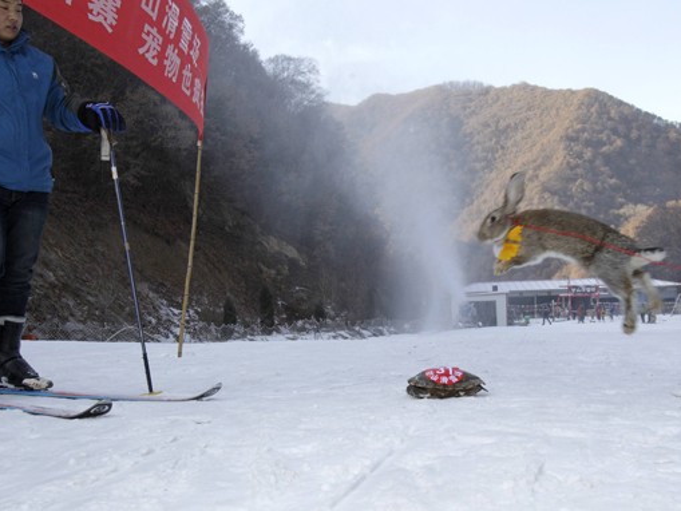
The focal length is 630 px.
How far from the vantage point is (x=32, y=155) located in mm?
3951

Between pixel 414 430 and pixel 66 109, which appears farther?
pixel 66 109

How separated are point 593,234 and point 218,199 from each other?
26.3m

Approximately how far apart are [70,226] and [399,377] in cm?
1656

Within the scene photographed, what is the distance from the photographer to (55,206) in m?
19.4

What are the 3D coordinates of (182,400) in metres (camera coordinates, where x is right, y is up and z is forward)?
(-0.95, -0.87, 3.76)

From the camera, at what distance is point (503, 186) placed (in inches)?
107

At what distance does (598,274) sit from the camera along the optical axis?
287 centimetres

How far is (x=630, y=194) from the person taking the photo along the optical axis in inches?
153

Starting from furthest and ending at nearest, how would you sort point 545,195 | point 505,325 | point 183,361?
point 505,325 → point 183,361 → point 545,195

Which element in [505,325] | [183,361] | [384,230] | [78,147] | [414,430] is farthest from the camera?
[384,230]

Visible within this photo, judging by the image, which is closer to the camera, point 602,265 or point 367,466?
point 367,466

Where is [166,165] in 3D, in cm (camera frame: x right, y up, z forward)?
(-693, 360, 2481)

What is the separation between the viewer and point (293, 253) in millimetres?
31883

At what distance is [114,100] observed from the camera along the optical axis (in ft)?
72.8

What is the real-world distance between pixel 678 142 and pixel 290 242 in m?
29.0

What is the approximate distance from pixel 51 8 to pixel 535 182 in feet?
14.5

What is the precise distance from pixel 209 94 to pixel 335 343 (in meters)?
19.8

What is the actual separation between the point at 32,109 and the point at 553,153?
3.45 meters

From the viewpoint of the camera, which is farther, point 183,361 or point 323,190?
point 323,190

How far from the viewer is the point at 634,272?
279 cm

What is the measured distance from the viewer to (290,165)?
35.4m

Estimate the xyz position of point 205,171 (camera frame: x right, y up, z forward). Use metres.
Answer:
(-6.00, 3.71, 27.68)
